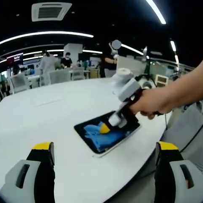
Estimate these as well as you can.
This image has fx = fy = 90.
**Question:** distance from the blue cleaning cloth at column 100, row 132 to pixel column 59, row 174?
**Answer:** 182mm

**Question:** Looking at this photo, is the white round table at column 38, row 118 or the blue cleaning cloth at column 100, row 132 farther from where the picture was taken?
**Answer:** The white round table

**Question:** is pixel column 61, row 47 nearer to camera compared to pixel column 173, row 100
**Answer:** Nope

**Question:** Is it the case that pixel column 78, row 79 is closer to the camera than pixel column 121, row 105?
**Answer:** Nope

**Question:** Which is closer: pixel column 108, row 156, pixel column 96, row 61?
**Answer:** Pixel column 108, row 156

**Question:** Let me know whether pixel column 59, row 174 is farther from the camera than 100mm.
**Answer:** Yep

